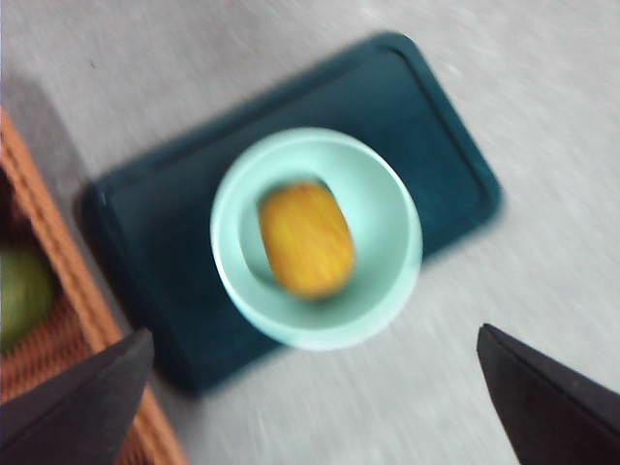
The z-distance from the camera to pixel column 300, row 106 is 32.8 cm.
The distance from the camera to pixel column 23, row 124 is 31.4 cm.
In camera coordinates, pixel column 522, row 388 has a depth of 9.9 cm.
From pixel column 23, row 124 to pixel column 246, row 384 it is 24.2 cm.
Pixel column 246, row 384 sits 30.2 cm from the camera.
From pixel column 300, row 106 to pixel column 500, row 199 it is 16.3 cm.
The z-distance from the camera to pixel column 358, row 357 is 31.0 cm.
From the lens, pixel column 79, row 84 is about 32.2 cm away.
